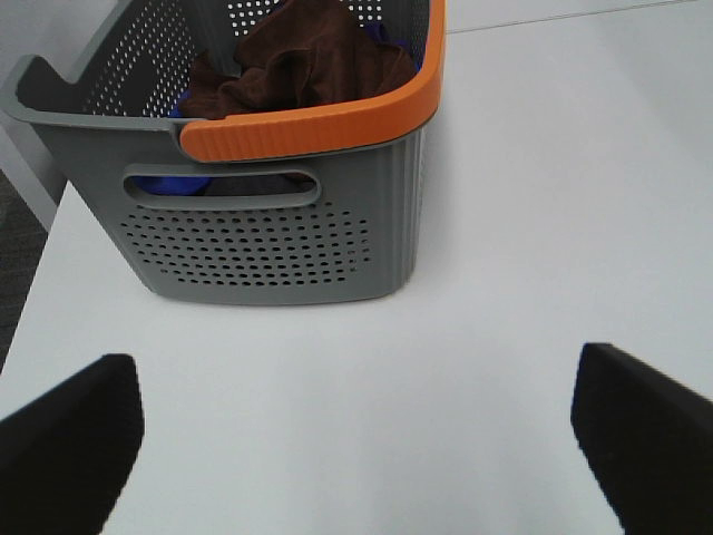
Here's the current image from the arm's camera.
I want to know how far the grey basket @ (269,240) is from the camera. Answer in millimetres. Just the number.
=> 363
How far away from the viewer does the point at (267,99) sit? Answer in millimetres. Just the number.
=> 496
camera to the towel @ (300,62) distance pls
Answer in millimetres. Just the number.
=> 506
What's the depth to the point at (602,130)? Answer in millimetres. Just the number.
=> 551
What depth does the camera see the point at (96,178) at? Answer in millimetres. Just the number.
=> 331
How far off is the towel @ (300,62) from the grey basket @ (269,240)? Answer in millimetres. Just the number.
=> 217
